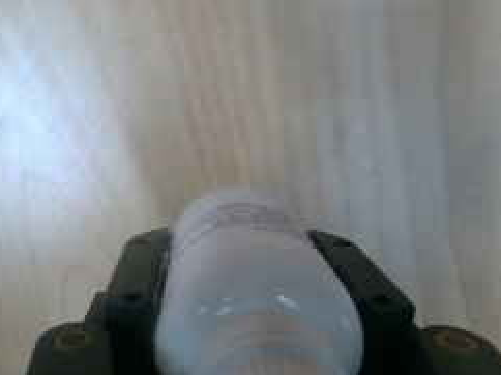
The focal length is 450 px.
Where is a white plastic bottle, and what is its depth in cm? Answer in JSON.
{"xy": [257, 330], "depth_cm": 6.5}
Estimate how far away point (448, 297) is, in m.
0.145
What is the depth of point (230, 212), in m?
0.089
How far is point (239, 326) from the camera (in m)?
0.066
